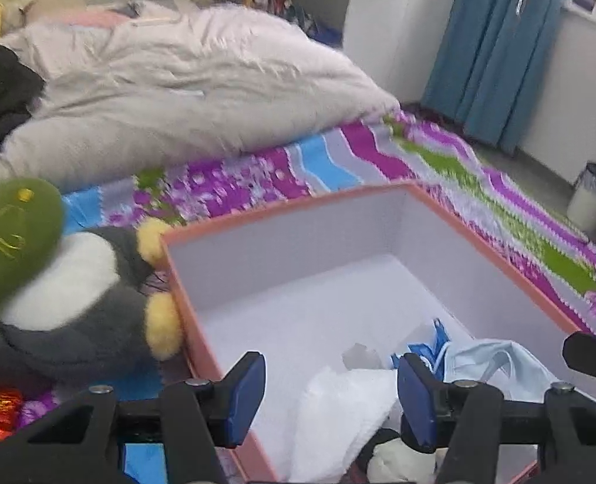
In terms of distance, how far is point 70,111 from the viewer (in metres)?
0.649

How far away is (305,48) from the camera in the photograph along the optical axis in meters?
1.114

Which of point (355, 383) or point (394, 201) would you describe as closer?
point (355, 383)

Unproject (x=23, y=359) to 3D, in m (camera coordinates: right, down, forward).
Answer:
(-0.251, 0.102, 0.332)

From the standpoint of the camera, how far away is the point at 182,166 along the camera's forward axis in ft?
2.136

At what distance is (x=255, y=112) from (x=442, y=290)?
0.442 metres

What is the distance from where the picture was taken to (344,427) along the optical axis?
1.057 feet

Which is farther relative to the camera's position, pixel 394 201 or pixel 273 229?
pixel 394 201

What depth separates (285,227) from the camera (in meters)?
0.472

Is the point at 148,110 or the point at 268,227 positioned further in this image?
the point at 148,110

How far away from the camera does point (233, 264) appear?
46.5 cm

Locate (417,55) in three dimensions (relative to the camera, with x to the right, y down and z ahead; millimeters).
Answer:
(621, -1008, 2150)

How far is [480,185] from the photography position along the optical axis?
2.537 feet

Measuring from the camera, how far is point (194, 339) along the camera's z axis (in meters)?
0.338

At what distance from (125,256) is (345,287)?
10.29 inches

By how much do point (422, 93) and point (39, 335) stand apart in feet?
8.051

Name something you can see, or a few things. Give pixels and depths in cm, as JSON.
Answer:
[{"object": "orange-rimmed box", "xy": [309, 206], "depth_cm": 47.1}, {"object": "blue face mask", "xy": [498, 355], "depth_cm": 33.2}, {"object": "small black-and-white soft toy", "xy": [394, 459], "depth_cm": 29.9}, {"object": "striped bedspread", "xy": [539, 220], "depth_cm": 71.7}, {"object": "penguin plush", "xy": [57, 303], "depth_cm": 34.4}]

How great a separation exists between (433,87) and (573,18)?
91.7 cm
